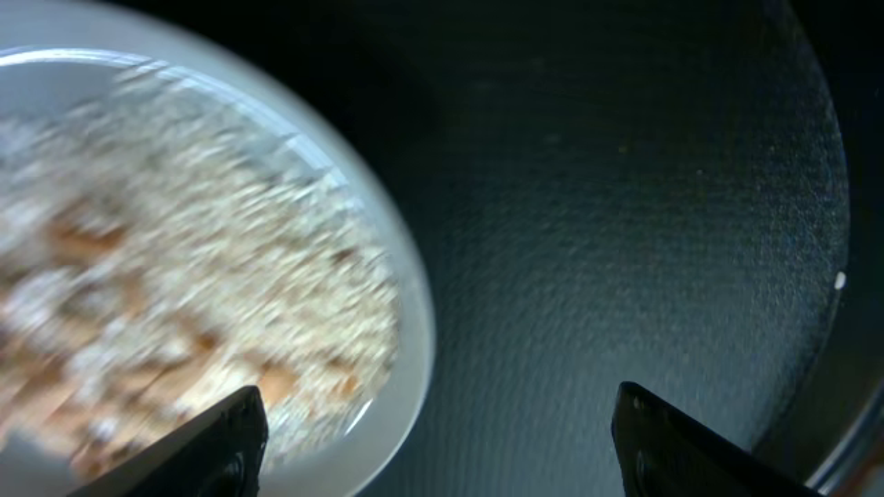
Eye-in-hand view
Euclidean distance, fingertips → the round black tray at (623, 207) in inches? Answer in JSON. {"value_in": 3.6}
